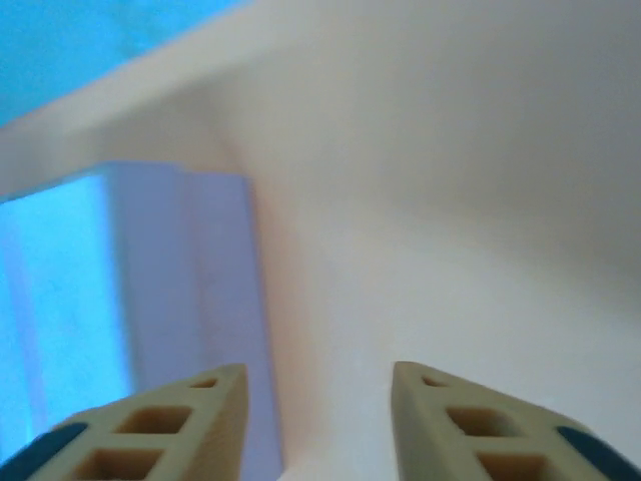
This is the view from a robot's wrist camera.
**Could you estimate how far the point at (456, 220) is from the camera? Answer in a sentence.**
The point at (456, 220) has a depth from the camera of 0.134 m.

**Range to the point at (533, 190)? Answer in a sentence.**
Seen from the camera, the point at (533, 190) lies at a depth of 0.120 m.

**Is distance camera to the point at (521, 362) smaller than 0.3 m? (Y/N)**
Y

**How far apart, point to point, are the point at (68, 191) and the point at (521, 362)? Answer in a sentence.**
A straight line from the point at (68, 191) to the point at (521, 362) would be 0.165 m long.

**camera to the point at (113, 172) distance pls
Answer in a sentence.**
Measured from the camera, the point at (113, 172) is 0.129 m away.

**camera to the point at (68, 191) distance pls
Answer in a sentence.**
In this image, the depth of the point at (68, 191) is roughly 0.139 m.

